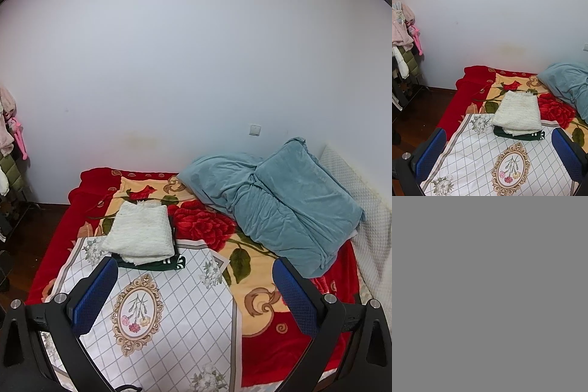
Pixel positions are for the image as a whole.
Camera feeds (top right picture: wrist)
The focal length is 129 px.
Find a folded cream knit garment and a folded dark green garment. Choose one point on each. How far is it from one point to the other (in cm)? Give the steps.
Folded cream knit garment: pixel (519, 112), depth ≈ 79.4 cm
Folded dark green garment: pixel (522, 137), depth ≈ 83.0 cm
Offset in the image plane ≈ 18.7 cm
Depth offset = 83.0 − 79.4 = 3.6 cm
Total distance = √(offset in the image plane² + depth offset²) = √(18.7² + 3.6²) = 19.0 cm
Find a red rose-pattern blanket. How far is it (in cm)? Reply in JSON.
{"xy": [556, 110], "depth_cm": 104.1}
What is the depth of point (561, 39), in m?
1.143
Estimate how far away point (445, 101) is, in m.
1.730
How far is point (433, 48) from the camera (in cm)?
145.4
